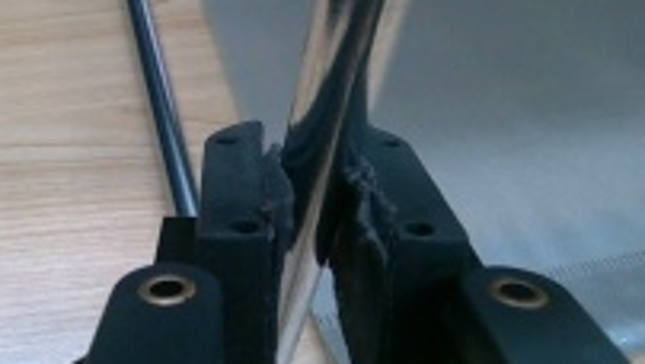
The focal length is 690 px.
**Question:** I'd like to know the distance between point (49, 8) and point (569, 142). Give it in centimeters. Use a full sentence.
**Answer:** The estimated distance from point (569, 142) to point (49, 8) is 19.4 cm.

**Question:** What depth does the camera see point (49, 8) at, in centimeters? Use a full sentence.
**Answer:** From where the picture was taken, point (49, 8) is about 24.5 cm away.

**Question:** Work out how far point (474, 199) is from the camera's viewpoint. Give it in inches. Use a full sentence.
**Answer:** Point (474, 199) has a depth from the camera of 9.0 in.

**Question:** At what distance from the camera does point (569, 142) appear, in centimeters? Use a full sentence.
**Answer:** Point (569, 142) has a depth from the camera of 25.4 cm.

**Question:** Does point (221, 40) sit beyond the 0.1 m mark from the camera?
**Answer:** Yes.

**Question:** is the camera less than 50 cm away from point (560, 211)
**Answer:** Yes.

